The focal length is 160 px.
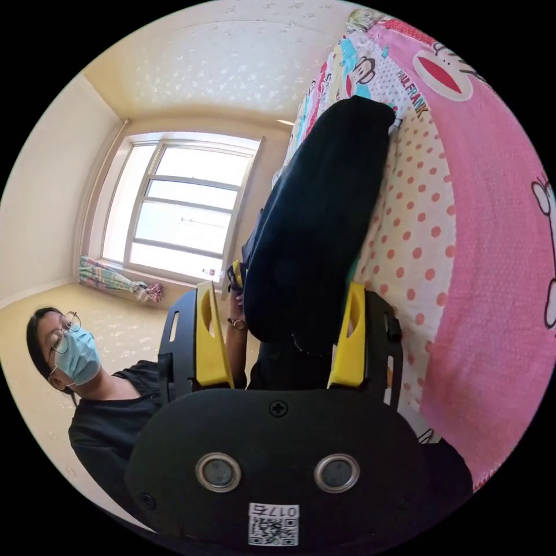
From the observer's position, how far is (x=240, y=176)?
1649 mm

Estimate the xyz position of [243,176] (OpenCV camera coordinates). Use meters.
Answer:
(-0.413, -1.248, 1.631)

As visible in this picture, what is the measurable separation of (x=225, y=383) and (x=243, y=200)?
1.708 meters

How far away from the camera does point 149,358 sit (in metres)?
0.807

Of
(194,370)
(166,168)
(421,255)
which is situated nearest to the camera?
(194,370)

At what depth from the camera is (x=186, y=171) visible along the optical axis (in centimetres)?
148.6

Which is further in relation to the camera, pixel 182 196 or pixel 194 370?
pixel 182 196

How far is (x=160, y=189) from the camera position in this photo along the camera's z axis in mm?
1447

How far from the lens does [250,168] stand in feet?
4.653

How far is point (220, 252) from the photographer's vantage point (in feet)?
5.718

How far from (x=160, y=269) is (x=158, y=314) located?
54.7cm

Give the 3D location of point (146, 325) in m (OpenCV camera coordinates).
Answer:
(-1.165, 0.371, 1.115)

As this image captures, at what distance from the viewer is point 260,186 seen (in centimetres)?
146.8

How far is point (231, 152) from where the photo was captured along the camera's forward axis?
1541mm

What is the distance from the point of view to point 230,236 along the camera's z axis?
1.688m

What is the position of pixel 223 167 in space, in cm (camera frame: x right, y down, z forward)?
(-66.0, -139.0, 158.5)

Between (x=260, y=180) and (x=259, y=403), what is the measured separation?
1794 millimetres

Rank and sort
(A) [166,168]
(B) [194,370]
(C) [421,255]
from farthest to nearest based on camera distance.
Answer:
1. (A) [166,168]
2. (C) [421,255]
3. (B) [194,370]

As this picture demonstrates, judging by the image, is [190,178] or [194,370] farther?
[190,178]

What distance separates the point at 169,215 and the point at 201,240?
20.20 inches

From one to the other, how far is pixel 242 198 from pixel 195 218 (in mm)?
610

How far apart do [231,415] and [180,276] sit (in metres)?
1.939

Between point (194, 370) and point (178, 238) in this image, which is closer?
point (194, 370)
